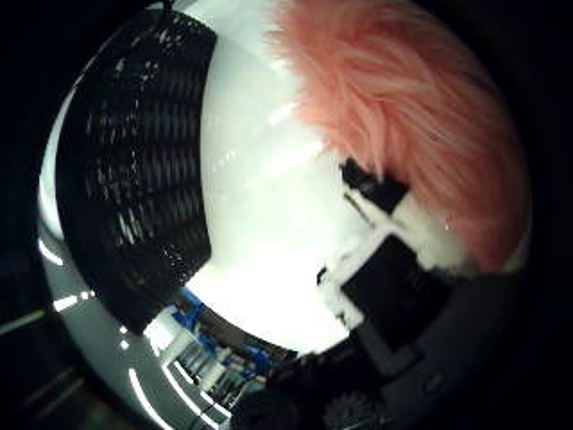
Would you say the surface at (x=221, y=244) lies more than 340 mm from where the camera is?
No

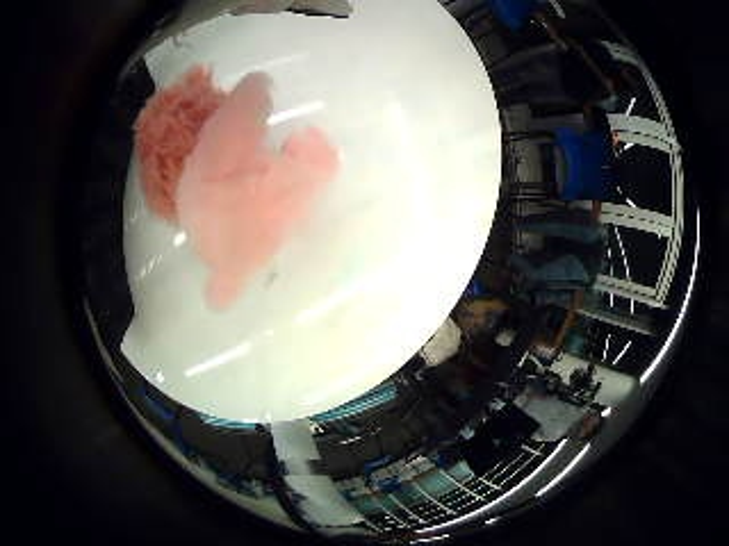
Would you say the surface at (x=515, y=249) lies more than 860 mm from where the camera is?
Yes

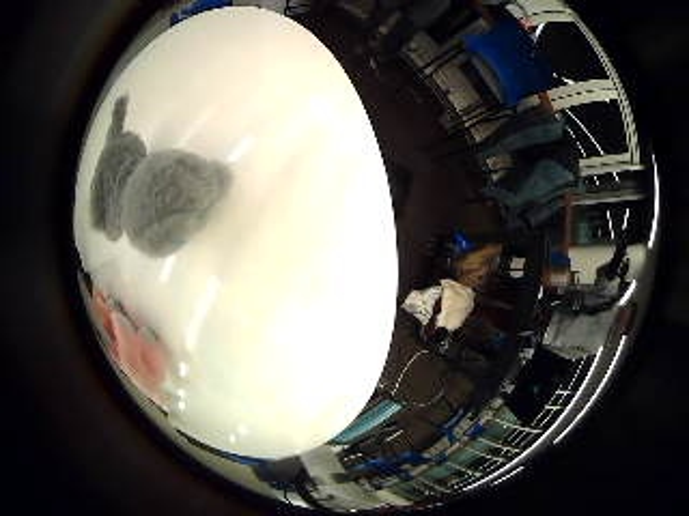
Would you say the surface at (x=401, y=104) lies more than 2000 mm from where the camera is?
No

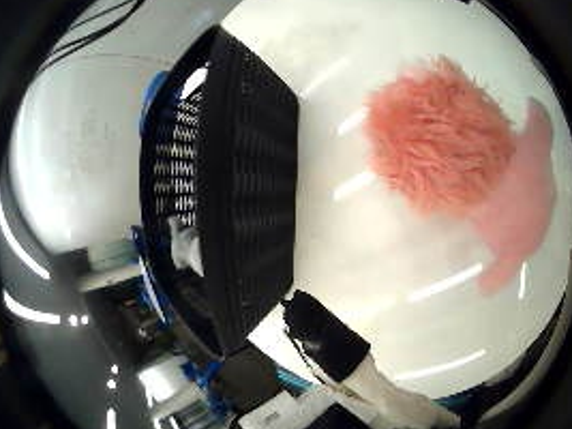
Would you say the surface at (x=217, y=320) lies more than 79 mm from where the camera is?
Yes

